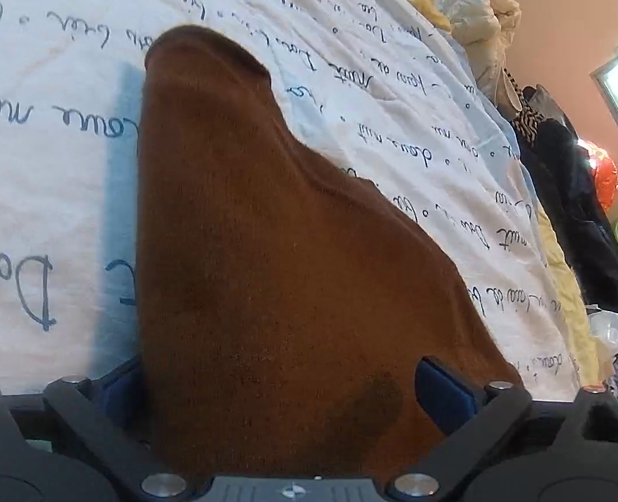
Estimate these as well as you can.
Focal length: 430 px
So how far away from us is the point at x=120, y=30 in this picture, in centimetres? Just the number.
19.5
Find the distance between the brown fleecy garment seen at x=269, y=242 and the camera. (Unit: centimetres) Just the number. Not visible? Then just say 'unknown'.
14.7
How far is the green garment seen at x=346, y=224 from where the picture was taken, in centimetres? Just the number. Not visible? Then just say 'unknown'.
unknown
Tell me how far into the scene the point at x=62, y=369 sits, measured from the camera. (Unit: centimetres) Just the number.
11.5
